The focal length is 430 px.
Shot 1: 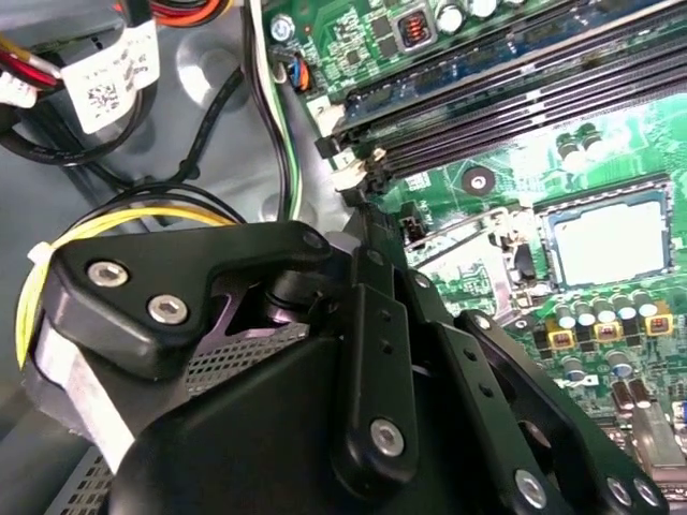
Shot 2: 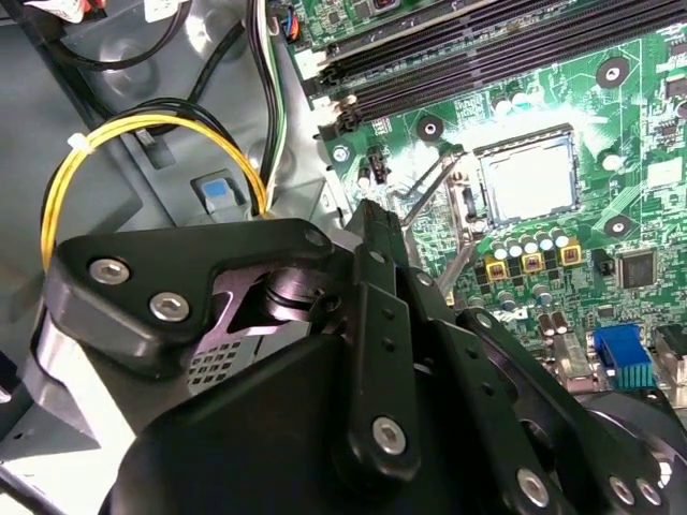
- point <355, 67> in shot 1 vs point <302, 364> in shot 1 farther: point <355, 67> in shot 1
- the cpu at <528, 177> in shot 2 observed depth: 7.7 inches
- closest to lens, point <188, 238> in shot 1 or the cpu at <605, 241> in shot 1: point <188, 238> in shot 1
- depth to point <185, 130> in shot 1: 7.0 inches
